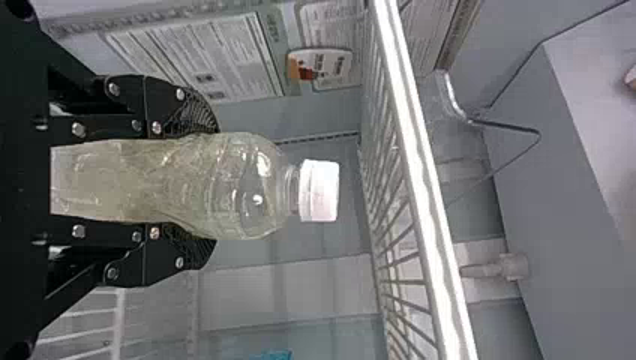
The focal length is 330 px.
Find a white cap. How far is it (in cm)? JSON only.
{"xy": [318, 182], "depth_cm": 15.5}
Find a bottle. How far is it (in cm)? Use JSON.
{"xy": [218, 183], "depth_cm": 14.3}
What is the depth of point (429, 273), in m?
0.157
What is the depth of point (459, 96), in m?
0.457
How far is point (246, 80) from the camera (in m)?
0.370
